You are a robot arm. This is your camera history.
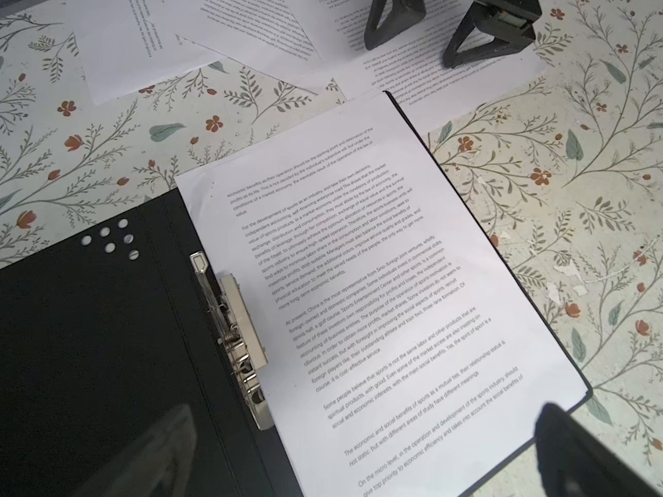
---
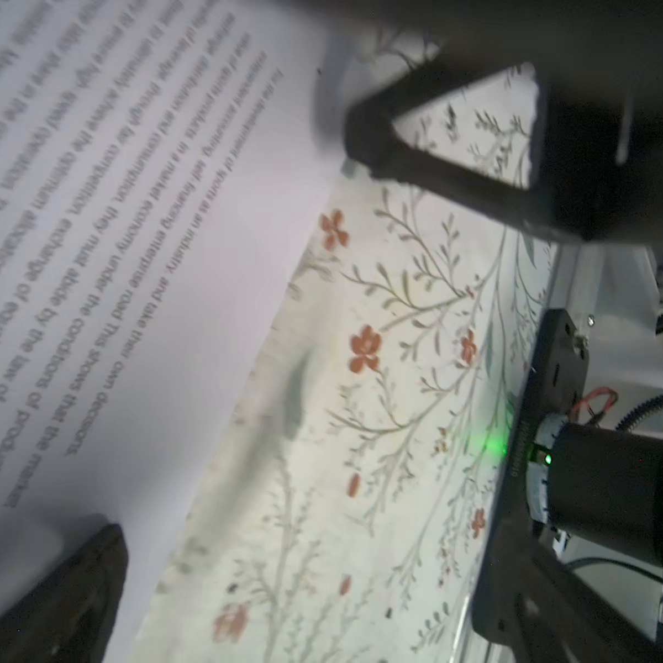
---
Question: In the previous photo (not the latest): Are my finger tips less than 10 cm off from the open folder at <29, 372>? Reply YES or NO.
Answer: NO

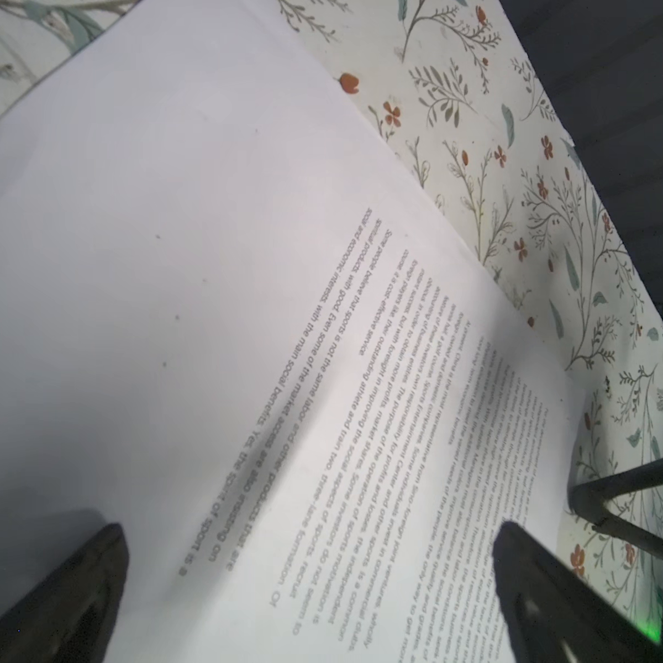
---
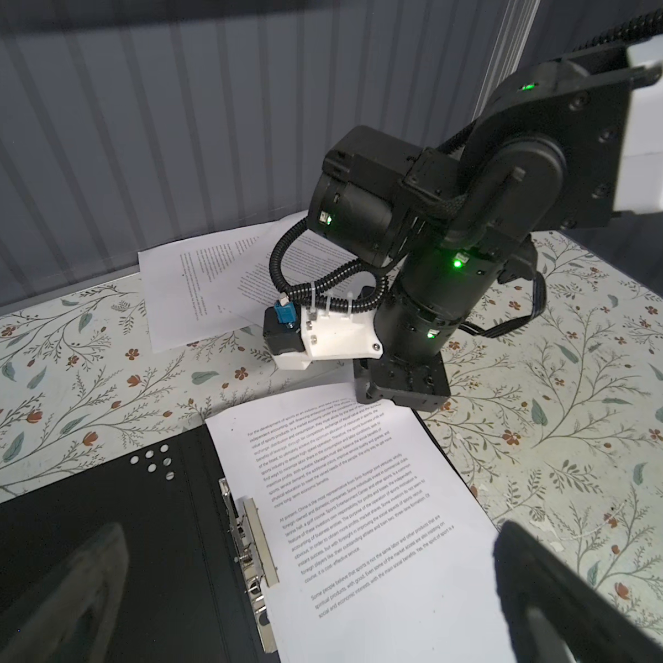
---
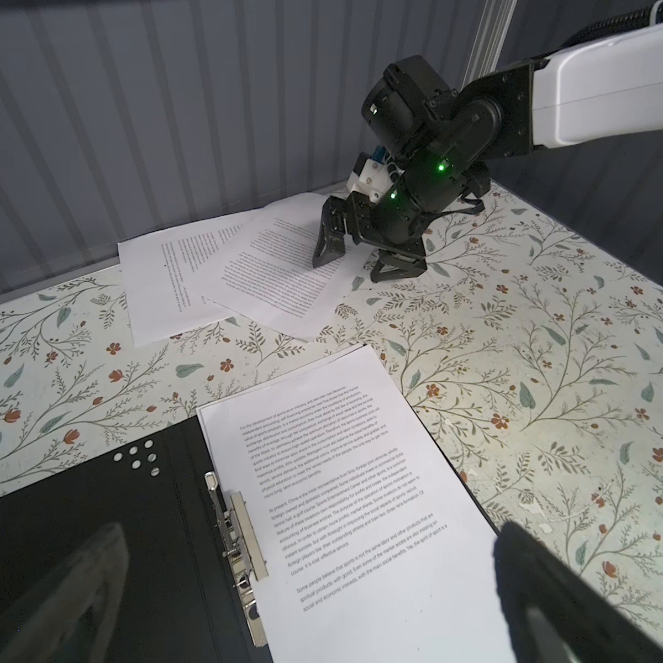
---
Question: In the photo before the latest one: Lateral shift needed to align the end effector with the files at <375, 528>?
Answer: 6.5 cm right

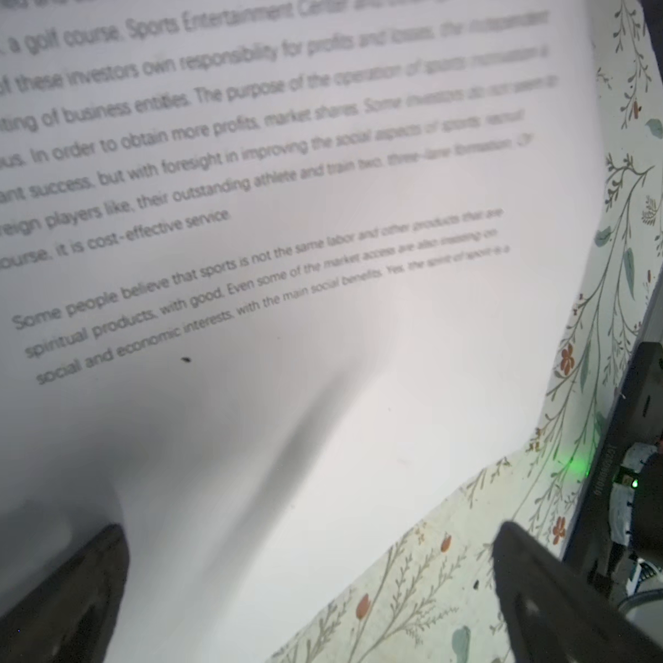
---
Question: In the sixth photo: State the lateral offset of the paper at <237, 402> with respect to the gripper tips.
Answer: 2.0 cm left

